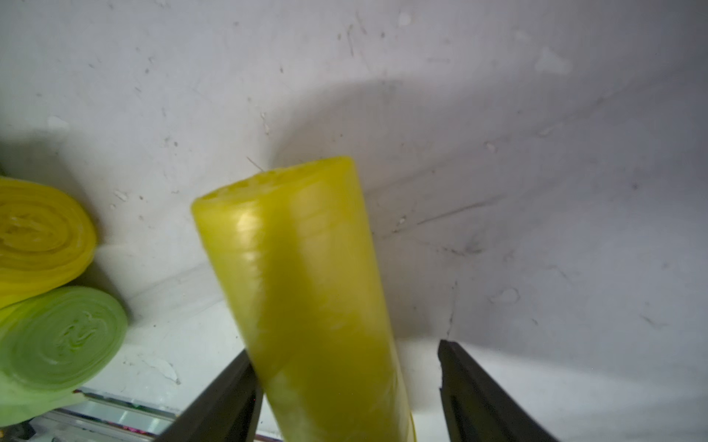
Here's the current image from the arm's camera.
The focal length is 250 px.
Query: A horizontal line sweeps up the photo from the bottom edge. Which of the yellow roll seen at [57, 227] or the green roll seen at [62, 330] does it touch first?
Result: the green roll
Query: For someone behind the camera facing the same way, is the yellow roll seen at [57, 227] on their right-hand side?
Result: no
